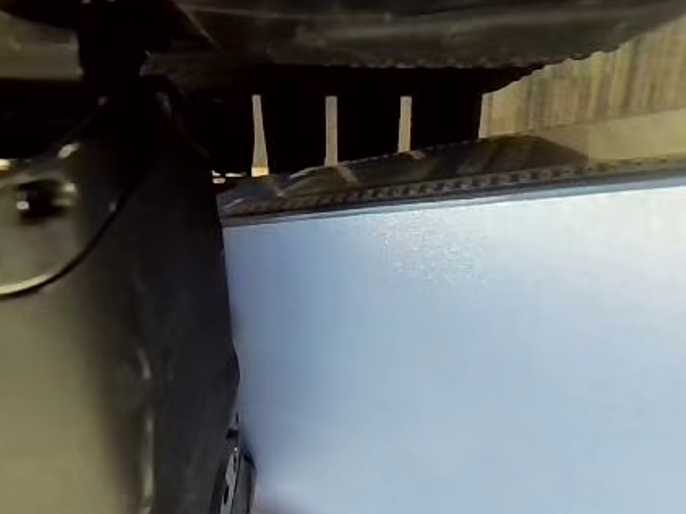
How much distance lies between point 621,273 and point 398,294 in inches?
1.16

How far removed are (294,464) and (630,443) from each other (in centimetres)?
5.5

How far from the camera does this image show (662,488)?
0.269ft

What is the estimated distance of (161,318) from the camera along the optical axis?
0.194 ft

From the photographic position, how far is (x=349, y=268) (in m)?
0.077

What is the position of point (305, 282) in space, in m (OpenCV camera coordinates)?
(-0.006, 0.004, 0.079)

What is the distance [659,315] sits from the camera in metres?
0.072

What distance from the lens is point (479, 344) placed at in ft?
0.255

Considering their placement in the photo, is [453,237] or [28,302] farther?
[453,237]

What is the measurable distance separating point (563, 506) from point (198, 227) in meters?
0.073

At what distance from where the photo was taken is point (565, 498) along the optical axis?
8.5 cm

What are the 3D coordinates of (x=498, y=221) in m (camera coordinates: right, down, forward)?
(0.021, -0.005, 0.069)

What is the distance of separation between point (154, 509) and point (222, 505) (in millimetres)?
23

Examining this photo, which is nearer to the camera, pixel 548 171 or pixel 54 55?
pixel 54 55

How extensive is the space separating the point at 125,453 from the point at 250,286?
33 mm

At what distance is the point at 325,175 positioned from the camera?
0.086 metres

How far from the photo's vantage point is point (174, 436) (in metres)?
0.063

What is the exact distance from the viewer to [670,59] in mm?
560

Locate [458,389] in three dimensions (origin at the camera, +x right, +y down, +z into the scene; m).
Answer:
(0.018, 0.021, 0.081)

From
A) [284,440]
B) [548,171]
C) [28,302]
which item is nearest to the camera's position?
[28,302]

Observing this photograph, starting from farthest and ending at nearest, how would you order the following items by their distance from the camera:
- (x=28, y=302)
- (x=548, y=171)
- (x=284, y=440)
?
(x=284, y=440) → (x=548, y=171) → (x=28, y=302)

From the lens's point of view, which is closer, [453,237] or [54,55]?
[54,55]

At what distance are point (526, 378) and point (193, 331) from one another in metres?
0.050
